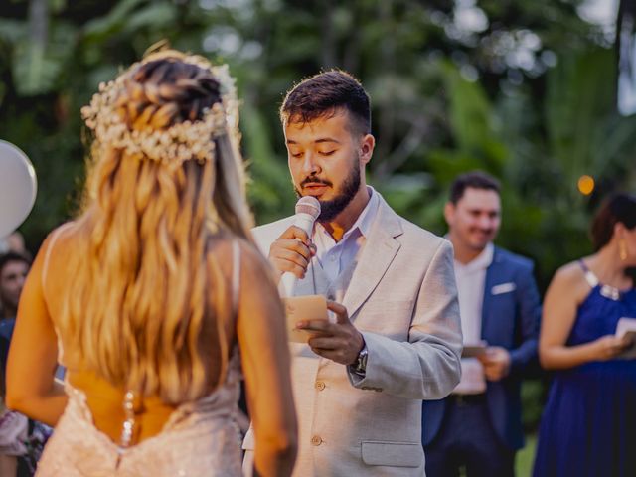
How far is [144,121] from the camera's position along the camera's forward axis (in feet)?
8.28

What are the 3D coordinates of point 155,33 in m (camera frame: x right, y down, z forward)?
(-2.02, -2.55, 13.06)

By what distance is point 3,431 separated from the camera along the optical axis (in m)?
4.66

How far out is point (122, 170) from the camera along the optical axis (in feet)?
8.29

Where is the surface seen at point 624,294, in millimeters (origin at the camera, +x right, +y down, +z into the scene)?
(1741, 319, 5973)

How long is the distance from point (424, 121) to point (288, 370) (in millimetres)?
13056

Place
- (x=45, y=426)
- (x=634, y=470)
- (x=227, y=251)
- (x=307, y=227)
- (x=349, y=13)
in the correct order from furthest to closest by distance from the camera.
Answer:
(x=349, y=13) → (x=634, y=470) → (x=45, y=426) → (x=307, y=227) → (x=227, y=251)

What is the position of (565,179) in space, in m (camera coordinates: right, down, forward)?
(3.21, -0.77, 13.63)

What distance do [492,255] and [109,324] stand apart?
4149mm

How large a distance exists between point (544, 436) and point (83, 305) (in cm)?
412

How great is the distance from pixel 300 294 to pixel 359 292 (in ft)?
0.69

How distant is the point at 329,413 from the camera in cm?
345

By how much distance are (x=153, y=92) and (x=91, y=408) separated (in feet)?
2.56

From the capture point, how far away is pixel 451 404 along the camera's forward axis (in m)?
5.95

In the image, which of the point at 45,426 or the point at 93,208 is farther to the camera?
the point at 45,426

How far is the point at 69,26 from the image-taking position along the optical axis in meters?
13.2

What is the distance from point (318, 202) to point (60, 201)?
8.03 m

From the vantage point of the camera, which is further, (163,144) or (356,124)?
(356,124)

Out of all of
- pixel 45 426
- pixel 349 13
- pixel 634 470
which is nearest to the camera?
pixel 45 426

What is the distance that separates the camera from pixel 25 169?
4.75m

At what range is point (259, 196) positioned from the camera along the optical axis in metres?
11.5

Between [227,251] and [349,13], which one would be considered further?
[349,13]

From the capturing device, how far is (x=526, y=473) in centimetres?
946
